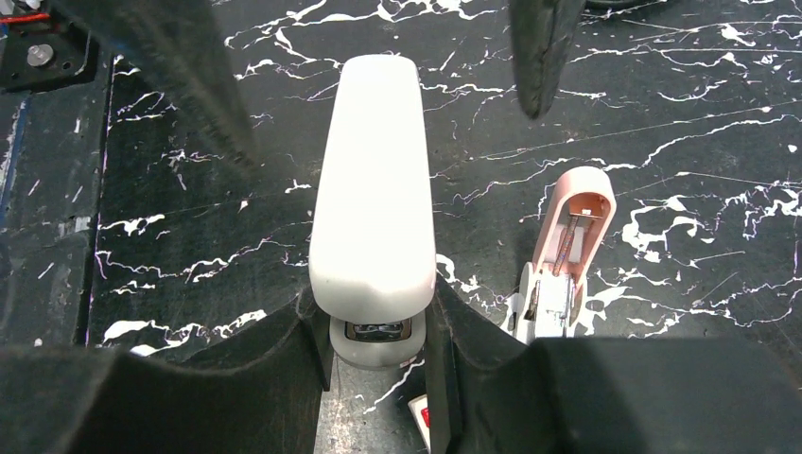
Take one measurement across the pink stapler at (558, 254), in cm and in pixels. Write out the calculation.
Actual span ≈ 2.5 cm
Endpoints: (536, 246), (588, 265)
Span in the image = √((588 − 536)² + (265 − 246)²) = 55 px
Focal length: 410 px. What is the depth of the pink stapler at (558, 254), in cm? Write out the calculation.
Depth = focal length × actual span / span in the image = 410 × 2.5 / 55 = 18.6 cm
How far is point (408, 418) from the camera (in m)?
0.20
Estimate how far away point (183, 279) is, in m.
0.24
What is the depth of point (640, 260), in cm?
21.5
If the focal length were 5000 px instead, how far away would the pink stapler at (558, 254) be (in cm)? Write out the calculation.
Depth = focal length × actual span / span in the image = 5000 × 2.5 / 55 = 227.3 cm
